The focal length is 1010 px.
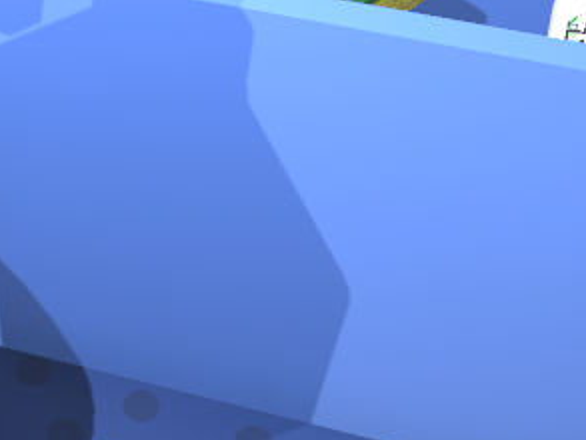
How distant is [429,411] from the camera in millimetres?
453

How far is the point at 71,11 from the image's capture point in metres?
0.326

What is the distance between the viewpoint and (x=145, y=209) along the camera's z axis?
1.275 ft

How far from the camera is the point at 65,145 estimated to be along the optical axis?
1.215 feet
